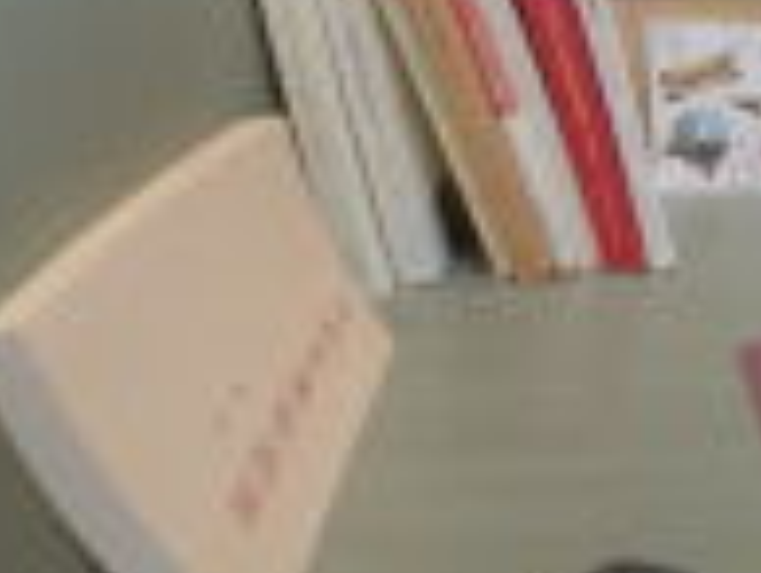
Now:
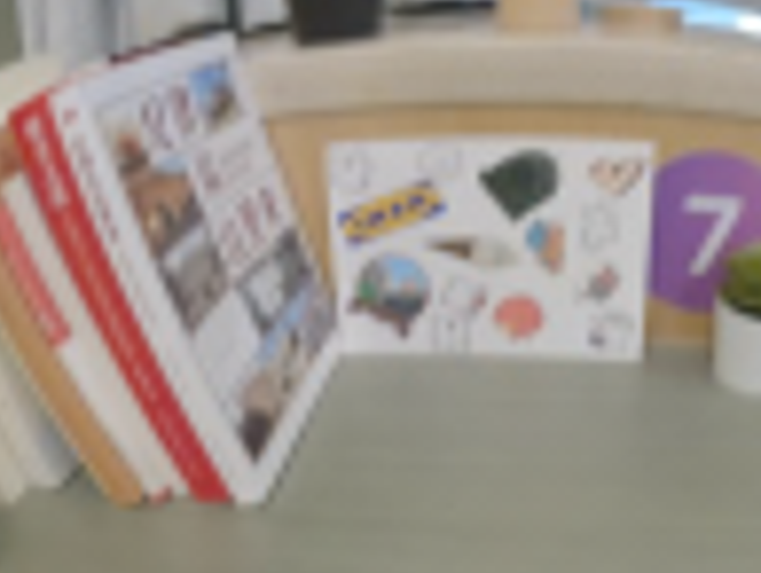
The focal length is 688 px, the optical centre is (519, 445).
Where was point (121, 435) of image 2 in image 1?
[549, 205]
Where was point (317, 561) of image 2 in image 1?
[745, 295]
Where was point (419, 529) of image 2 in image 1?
out of view
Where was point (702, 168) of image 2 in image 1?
out of view
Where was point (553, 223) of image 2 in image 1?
out of view
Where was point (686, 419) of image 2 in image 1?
out of view
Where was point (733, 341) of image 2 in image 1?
out of view
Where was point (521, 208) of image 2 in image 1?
out of view
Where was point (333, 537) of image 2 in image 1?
[745, 283]
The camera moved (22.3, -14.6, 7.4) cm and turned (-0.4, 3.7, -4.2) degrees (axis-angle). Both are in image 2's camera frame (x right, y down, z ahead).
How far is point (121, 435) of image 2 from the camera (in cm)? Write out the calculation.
Same point in image 1: (549, 205)
Lens distortion: too large to triangulate
Depth ≈ 33.7 cm
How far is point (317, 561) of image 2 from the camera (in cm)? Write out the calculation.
Same point in image 1: (745, 295)
Lens distortion: too large to triangulate
Depth ≈ 33.8 cm
